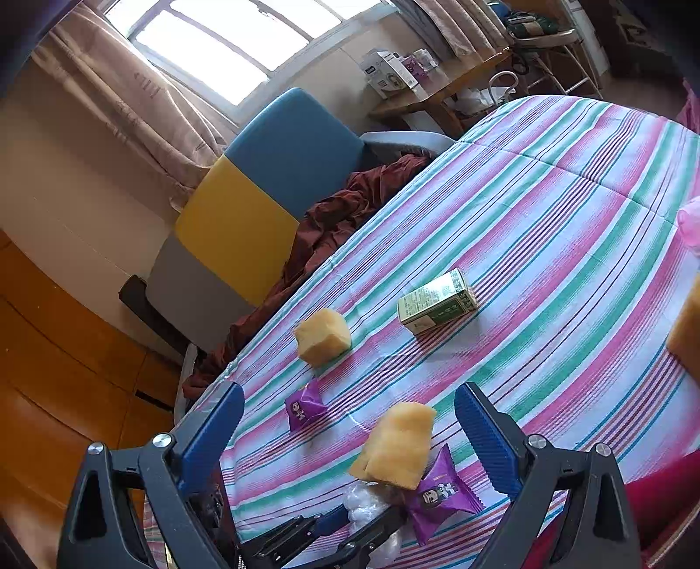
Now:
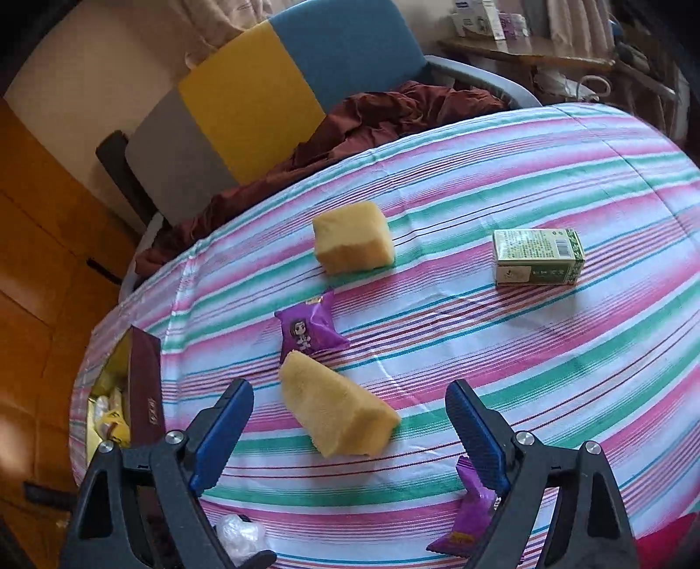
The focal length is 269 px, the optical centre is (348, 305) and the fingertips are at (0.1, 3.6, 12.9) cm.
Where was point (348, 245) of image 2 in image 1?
[315, 345]
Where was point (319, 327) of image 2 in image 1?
[307, 403]
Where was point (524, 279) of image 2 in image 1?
[431, 324]
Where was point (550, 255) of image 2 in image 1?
[436, 300]
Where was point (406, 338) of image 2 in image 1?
[364, 394]
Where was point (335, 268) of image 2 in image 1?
[315, 362]
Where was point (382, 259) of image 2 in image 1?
[342, 346]
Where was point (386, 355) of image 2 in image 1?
[354, 409]
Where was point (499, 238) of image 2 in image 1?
[401, 304]
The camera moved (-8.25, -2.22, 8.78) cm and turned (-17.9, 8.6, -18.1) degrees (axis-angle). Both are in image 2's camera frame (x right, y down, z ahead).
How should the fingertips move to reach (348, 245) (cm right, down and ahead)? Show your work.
In image 1: (315, 345)
Lens distortion: small
Without the rotation = (315, 345) rotated by (17.9, -8.6, 18.1) degrees = (275, 242)
Parallax in x = 275 - 348 = -73 px
Pixels from centre = 275 - 348 = -73 px
Depth = (focal length · move right - pixels from centre · move ahead) / parallax = (269 · (-8.25) - (-73) · 8.78) / (-73) = (-2219.25 - (-640.94)) / (-73) = -1578.31 / (-73) = 21.6 cm
Right of the camera = (x - centre x) · depth / focal length = (348 - 348) · 21.6 / 269 = 0.0 cm
Down from the camera = (y - centre y) · depth / focal length = (245 - 305) · 21.6 / 269 = -4.8 cm
From the fingertips = (right, down, depth) - fingertips = (0.0, -4.8, 21.6) - (0.1, 3.6, 12.9) = (-0.1, -8.4, 8.7) cm
Is that point where the fingertips would close? no
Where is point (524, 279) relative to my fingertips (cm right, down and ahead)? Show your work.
In image 1: (431, 324)
Lens distortion: too large to triangulate
Estimated depth ≈ 16.4 cm
Right of the camera ≈ 12.8 cm
Down from the camera ≈ -1.9 cm
From the fingertips = (right, down, depth) - fingertips = (12.8, -1.9, 16.4) - (0.1, 3.6, 12.9) = (12.7, -5.5, 3.5) cm
Is that point where the fingertips would close? no
